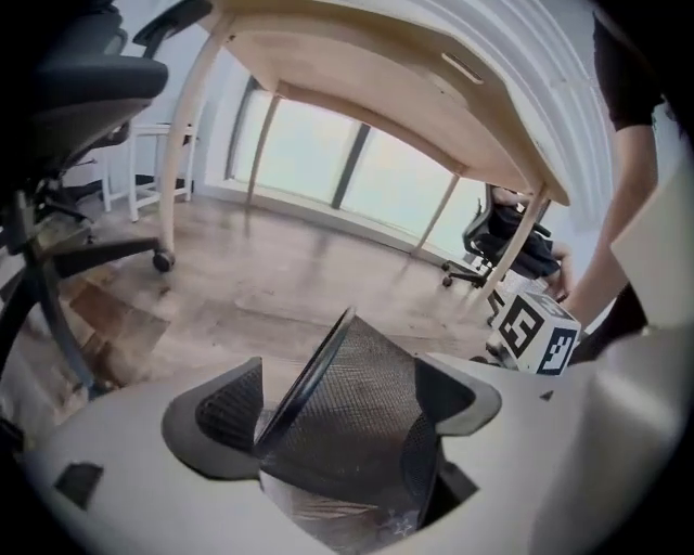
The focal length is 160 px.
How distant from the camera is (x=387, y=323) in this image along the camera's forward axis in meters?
0.51

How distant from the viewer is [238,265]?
0.48 meters

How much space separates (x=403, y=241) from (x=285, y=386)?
116.0cm

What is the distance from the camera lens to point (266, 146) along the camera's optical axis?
98.4cm

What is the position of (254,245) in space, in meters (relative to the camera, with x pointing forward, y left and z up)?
(0.605, 0.362, 0.127)

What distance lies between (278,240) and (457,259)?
5.069ft

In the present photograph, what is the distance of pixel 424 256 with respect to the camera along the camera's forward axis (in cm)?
122.2

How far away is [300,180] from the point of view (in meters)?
1.17

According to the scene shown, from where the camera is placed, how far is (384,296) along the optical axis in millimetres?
629

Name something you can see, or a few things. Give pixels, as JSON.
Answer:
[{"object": "table", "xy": [380, 81]}]

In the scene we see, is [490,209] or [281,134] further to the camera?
[281,134]

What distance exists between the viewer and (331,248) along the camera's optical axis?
2.660 ft

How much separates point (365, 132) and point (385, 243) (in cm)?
85.4

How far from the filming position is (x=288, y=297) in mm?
458

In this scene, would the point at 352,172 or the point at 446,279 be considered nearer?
the point at 446,279

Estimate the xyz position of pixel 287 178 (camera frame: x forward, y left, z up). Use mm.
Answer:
(1149, 448, 788)

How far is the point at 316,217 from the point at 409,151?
92.2 centimetres

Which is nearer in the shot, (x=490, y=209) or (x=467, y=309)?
(x=467, y=309)
